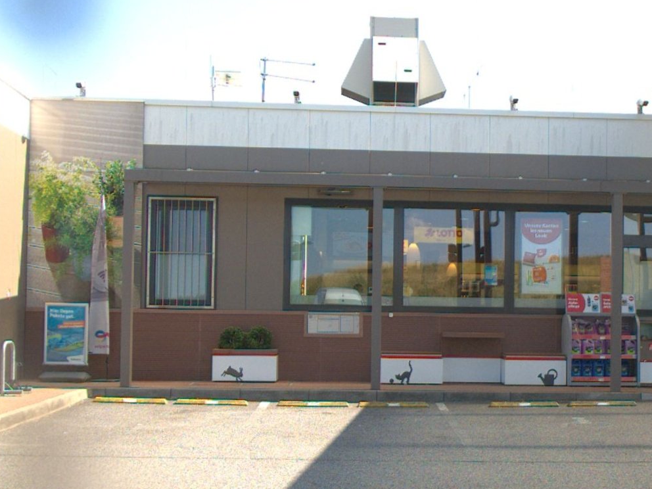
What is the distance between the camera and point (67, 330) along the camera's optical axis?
17.0 m

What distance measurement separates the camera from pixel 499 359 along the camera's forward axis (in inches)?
682

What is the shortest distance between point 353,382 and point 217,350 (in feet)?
7.24

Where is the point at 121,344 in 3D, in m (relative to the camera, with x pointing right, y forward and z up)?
(-3.29, 17.53, -1.54)

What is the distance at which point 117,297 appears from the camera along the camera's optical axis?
691 inches

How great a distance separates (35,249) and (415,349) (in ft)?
20.7

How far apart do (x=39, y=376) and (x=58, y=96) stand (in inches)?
187

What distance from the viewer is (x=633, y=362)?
17167mm

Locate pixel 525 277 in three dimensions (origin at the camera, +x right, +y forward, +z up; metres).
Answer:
(3.37, 17.73, -0.53)

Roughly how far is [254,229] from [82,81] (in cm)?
358

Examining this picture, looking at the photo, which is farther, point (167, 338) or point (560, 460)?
point (167, 338)

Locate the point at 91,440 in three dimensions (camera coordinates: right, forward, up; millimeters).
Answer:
(-2456, 11388, -1970)

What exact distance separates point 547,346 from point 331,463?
8352mm

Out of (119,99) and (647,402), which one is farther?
(119,99)

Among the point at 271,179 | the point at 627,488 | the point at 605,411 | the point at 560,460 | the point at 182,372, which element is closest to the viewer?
the point at 627,488

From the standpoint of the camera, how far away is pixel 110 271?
17.5 m

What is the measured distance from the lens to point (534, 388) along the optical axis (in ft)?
52.2

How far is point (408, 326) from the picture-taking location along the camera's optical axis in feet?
57.3

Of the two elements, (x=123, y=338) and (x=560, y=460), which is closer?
(x=560, y=460)

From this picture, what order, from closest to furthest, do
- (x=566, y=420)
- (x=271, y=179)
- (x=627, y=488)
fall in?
1. (x=627, y=488)
2. (x=566, y=420)
3. (x=271, y=179)

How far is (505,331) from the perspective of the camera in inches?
683

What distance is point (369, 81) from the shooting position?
2036 centimetres

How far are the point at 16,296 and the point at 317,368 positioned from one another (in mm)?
4826
